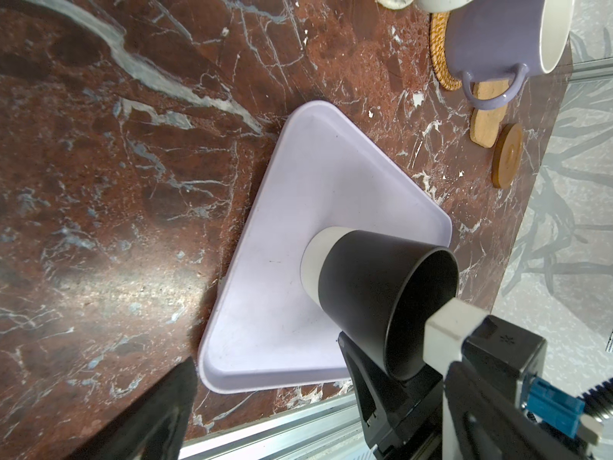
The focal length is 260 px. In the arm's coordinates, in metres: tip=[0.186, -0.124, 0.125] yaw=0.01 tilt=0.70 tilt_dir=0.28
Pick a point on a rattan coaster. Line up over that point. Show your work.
Rattan coaster: pixel (440, 18)
Going straight down, the gripper lands at: (210, 266)
Error right in the picture ≈ 0.252 m
Error up in the picture ≈ 0.195 m
Picture right, in the arm's axes = (cos(yaw), sin(yaw)) = (cos(0.01), sin(0.01)) = (1.000, 0.010)
Picture up, in the arm's axes = (-sin(yaw), cos(yaw)) = (-0.010, 1.000)
Move = error right · picture right + error up · picture up = 0.252 · (1.000, 0.010) + 0.195 · (-0.010, 1.000) = (0.250, 0.198) m
New position = tip + move = (0.186, -0.124) + (0.250, 0.198) = (0.436, 0.074) m
Distance to move = √(0.250² + 0.198²) = 0.319 m
Lined up already (within 0.02 m)? 0.319 ≥ 0.02, so no
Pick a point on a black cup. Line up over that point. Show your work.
Black cup: pixel (388, 280)
Going straight down, the gripper lands at: (210, 266)
Error right in the picture ≈ 0.081 m
Error up in the picture ≈ -0.001 m
Picture right, in the arm's axes = (cos(yaw), sin(yaw)) = (cos(0.01), sin(0.01)) = (1.000, 0.010)
Picture up, in the arm's axes = (-sin(yaw), cos(yaw)) = (-0.010, 1.000)
Move = error right · picture right + error up · picture up = 0.081 · (1.000, 0.010) + (-0.001) · (-0.010, 1.000) = (0.081, 0.000) m
New position = tip + move = (0.186, -0.124) + (0.081, 0.000) = (0.267, -0.124) m
Distance to move = √(0.081² + 0.000²) = 0.081 m
Lined up already (within 0.02 m)? 0.081 ≥ 0.02, so no
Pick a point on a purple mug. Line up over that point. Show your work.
Purple mug: pixel (506, 39)
Going straight down, the gripper lands at: (210, 266)
Error right in the picture ≈ 0.261 m
Error up in the picture ≈ 0.163 m
Picture right, in the arm's axes = (cos(yaw), sin(yaw)) = (cos(0.01), sin(0.01)) = (1.000, 0.010)
Picture up, in the arm's axes = (-sin(yaw), cos(yaw)) = (-0.010, 1.000)
Move = error right · picture right + error up · picture up = 0.261 · (1.000, 0.010) + 0.163 · (-0.010, 1.000) = (0.259, 0.166) m
New position = tip + move = (0.186, -0.124) + (0.259, 0.166) = (0.445, 0.042) m
Distance to move = √(0.259² + 0.166²) = 0.308 m
Lined up already (within 0.02 m)? 0.308 ≥ 0.02, so no
